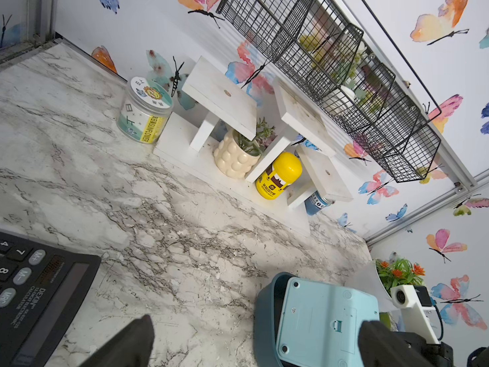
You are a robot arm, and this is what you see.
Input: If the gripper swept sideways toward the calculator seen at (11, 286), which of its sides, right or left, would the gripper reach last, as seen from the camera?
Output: left
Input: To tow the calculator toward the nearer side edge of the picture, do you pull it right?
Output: no
